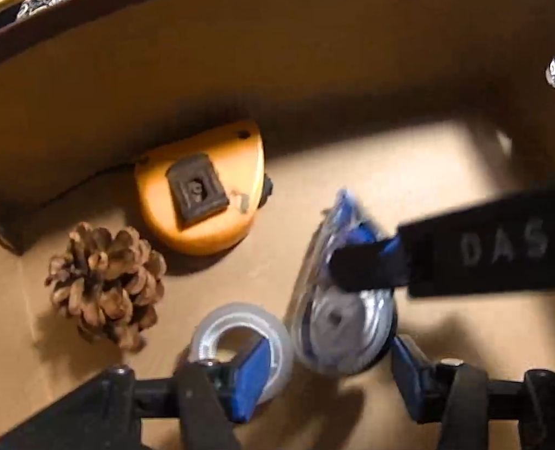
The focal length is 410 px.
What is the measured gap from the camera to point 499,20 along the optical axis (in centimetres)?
17.0

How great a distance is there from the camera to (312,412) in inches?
6.53

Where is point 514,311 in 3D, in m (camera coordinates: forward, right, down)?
(0.182, 0.122, 0.045)

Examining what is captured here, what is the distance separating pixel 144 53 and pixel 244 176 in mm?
71

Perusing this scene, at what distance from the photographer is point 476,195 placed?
205mm

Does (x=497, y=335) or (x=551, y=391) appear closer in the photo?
(x=551, y=391)

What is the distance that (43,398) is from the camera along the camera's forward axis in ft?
0.517

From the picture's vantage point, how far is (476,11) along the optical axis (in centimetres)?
16.2

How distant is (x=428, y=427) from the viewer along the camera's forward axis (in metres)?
0.164

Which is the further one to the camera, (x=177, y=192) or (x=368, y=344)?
(x=177, y=192)

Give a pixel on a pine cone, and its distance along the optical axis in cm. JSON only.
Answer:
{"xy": [108, 284], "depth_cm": 14.9}

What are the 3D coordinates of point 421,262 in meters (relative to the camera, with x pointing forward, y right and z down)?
(0.085, 0.031, 0.008)

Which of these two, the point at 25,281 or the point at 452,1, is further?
the point at 25,281

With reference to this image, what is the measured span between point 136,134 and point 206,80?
1.64 inches

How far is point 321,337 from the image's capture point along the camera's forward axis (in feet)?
0.442

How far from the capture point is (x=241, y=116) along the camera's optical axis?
196 millimetres

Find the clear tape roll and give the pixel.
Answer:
[240,335]

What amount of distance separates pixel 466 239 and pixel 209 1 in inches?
4.56

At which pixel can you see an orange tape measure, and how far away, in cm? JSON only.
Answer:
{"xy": [203, 194], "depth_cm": 17.5}

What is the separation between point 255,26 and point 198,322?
4.98 inches

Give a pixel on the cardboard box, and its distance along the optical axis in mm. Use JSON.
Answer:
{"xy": [383, 47], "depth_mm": 177}
